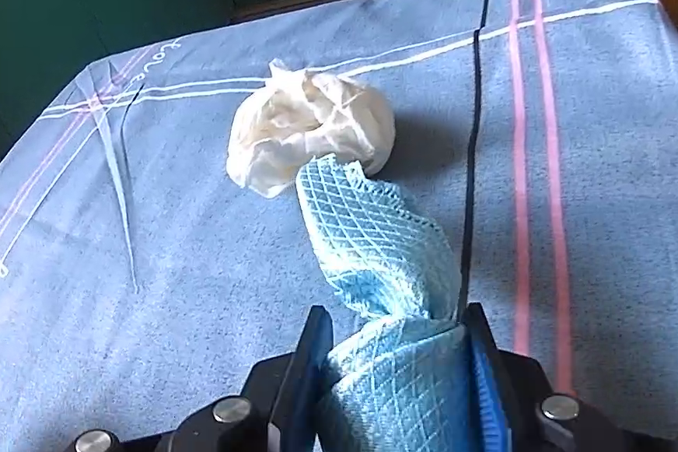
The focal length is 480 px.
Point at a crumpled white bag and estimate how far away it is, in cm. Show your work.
Location: (312, 138)
Edges: (233, 118), (388, 159)
Apparent span = √((388 − 233)² + (159 − 118)²) = 160 px
Actual span ≈ 6.8 cm
Depth = focal length × actual span ÷ apparent span = 480 × 6.8 ÷ 160 = 20.4 cm
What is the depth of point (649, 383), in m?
0.125
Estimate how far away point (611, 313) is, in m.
0.145
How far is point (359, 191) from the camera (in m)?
0.129
